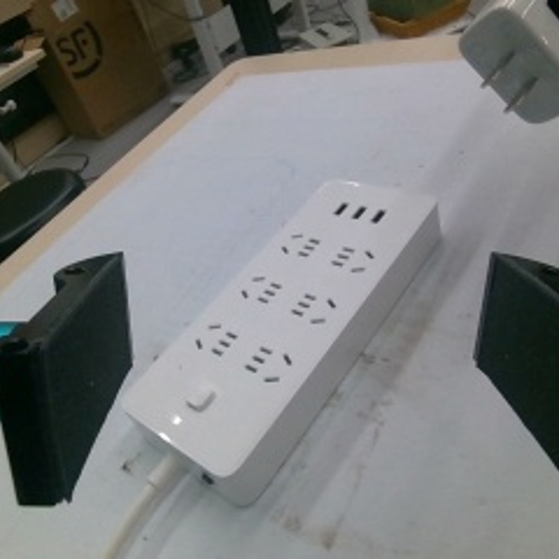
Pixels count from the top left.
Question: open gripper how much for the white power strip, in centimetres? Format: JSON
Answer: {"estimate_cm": 8.9}

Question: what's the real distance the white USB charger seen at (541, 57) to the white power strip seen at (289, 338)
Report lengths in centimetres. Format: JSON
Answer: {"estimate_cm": 16.6}

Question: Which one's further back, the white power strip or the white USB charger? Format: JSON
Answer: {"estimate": "white power strip"}

